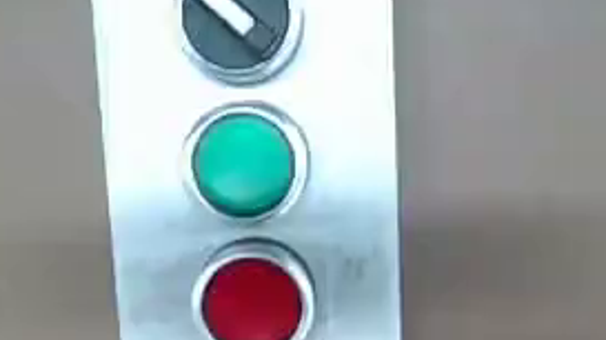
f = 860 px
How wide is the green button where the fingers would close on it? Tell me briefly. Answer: roughly 2.3 cm
